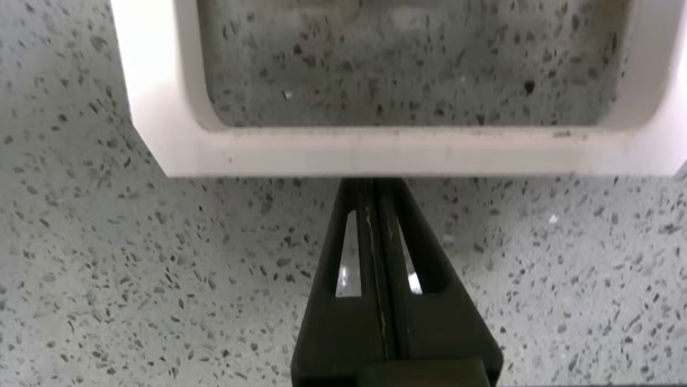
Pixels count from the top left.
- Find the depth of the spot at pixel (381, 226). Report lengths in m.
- 0.10 meters
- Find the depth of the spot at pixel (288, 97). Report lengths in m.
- 0.12 meters
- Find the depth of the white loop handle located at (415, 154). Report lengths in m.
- 0.09 meters
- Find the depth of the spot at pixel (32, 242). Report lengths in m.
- 0.13 meters
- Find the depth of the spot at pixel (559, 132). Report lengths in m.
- 0.09 meters
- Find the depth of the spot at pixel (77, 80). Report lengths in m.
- 0.12 meters
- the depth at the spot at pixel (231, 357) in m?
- 0.14 meters
